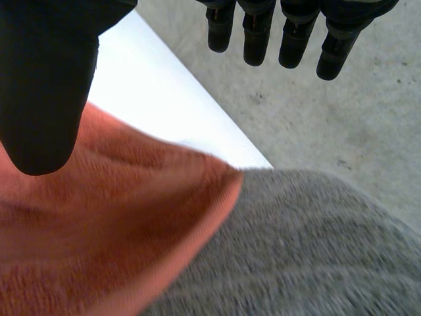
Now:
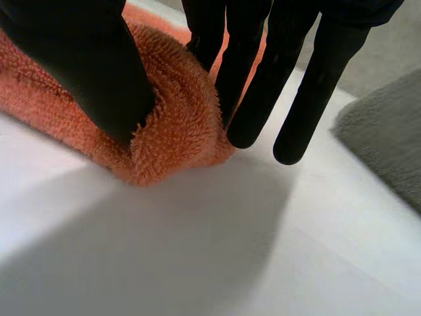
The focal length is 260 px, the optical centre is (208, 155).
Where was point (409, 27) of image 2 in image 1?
[324, 107]
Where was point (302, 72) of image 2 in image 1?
[220, 110]
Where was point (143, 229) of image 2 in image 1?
out of view
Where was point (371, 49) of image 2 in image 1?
[288, 114]
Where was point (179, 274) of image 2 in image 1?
out of view
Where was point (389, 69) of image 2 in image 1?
[298, 139]
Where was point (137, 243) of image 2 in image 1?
out of view
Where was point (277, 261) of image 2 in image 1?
out of view
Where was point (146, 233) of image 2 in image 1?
out of view
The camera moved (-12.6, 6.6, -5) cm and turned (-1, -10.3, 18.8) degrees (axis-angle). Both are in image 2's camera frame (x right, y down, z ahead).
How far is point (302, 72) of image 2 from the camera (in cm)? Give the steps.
In image 1: (220, 110)
Lens distortion: small
Without the rotation = (220, 110) rotated by (1, 10.3, -18.8) degrees = (251, 95)
Shift in x = 251 - 302 = -51 px
Pixels from centre = 251 - 208 = 43 px
Depth = (focal length * move right - pixels from centre * move ahead) / shift = (260 * (-12.6) - 43 * (-5)) / (-51) = (-3276 - (-215)) / (-51) = -3061 / (-51) = 60.0 cm
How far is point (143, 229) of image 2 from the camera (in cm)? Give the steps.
In image 1: out of view, so can't triangulate
Depth ≈ 19.6 cm
